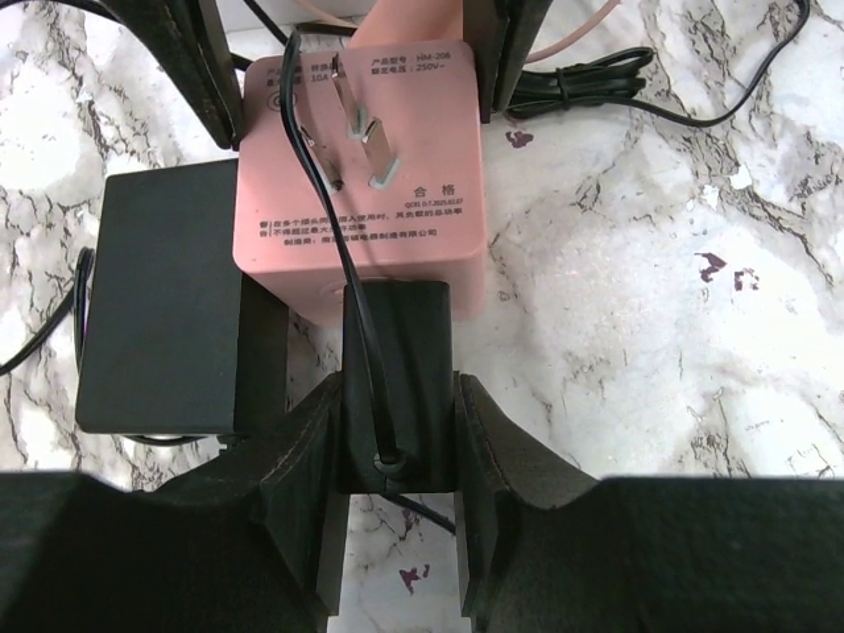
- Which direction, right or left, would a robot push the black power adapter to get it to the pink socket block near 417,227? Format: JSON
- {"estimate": "right"}
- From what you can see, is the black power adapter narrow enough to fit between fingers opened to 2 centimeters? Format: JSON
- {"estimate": false}
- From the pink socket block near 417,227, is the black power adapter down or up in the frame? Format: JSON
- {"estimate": "down"}
